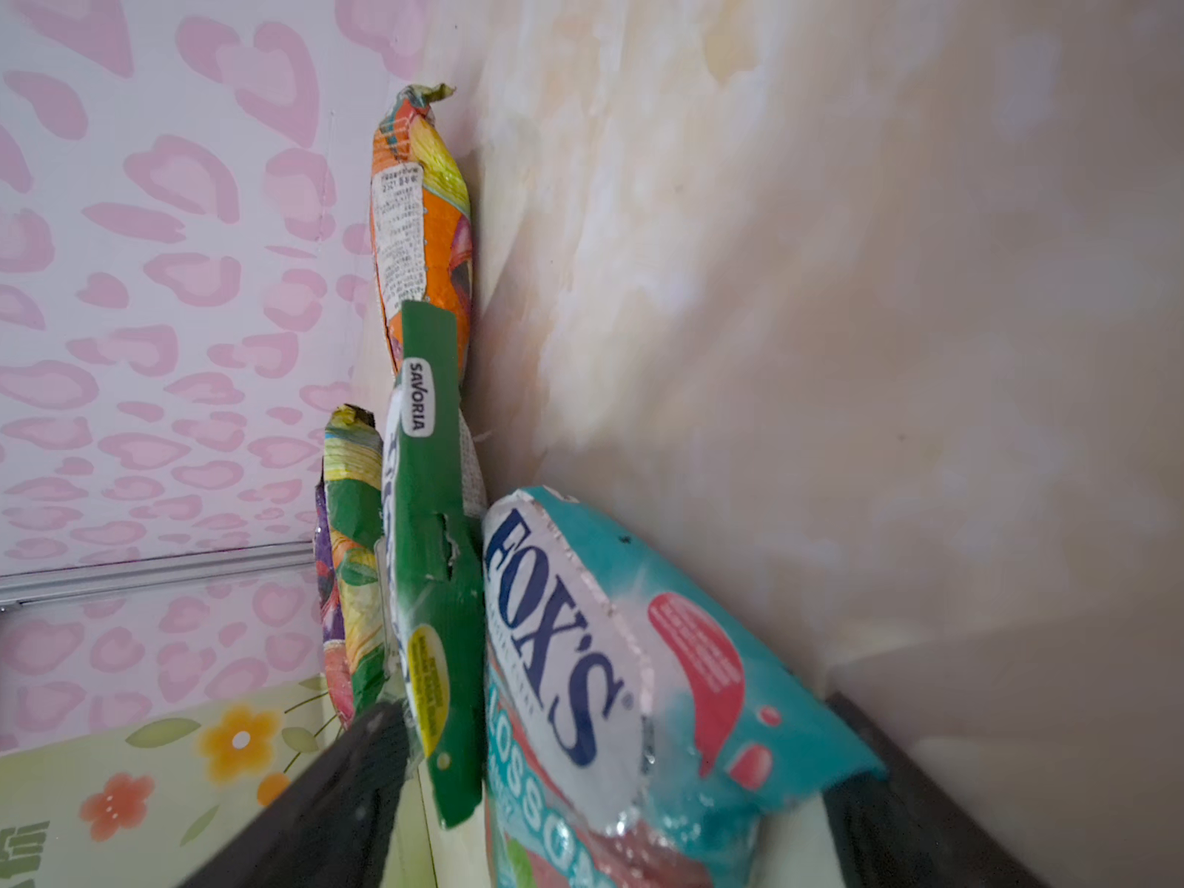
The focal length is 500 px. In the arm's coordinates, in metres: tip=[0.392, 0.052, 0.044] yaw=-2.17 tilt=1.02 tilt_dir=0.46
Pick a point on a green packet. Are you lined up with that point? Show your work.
Green packet: pixel (431, 488)
Where the gripper would land, going straight down: (609, 730)
Error right in the image ≈ -0.072 m
Error up in the image ≈ 0.037 m
Image right, in the arm's axes = (cos(yaw), sin(yaw)) = (cos(-2.17), sin(-2.17)) = (-0.564, -0.826)
Image up, in the arm's axes = (-sin(yaw), cos(yaw)) = (0.826, -0.564)
Move = error right · image right + error up · image up = -0.072 · (-0.564, -0.826) + 0.037 · (0.826, -0.564) = (0.071, 0.039) m
Target = tip + move = (0.392, 0.052) + (0.071, 0.039) = (0.463, 0.091) m
Length of the move = √(0.071² + 0.039²) = 0.081 m
Lined up (within 0.02 m)? 0.081 ≥ 0.02, so no
